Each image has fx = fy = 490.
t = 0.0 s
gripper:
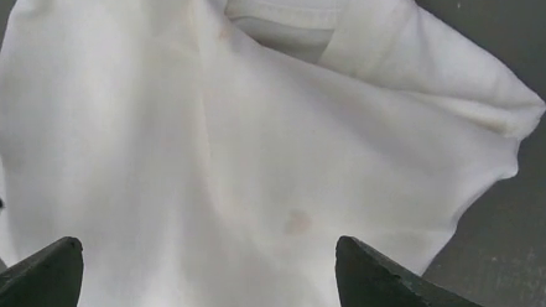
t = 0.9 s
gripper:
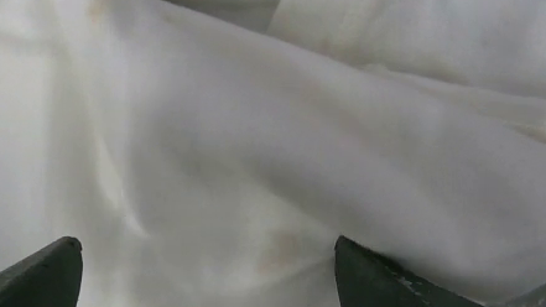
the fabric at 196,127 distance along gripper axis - 0.020 meters
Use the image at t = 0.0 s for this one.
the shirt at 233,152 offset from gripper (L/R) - 0.010 meters right
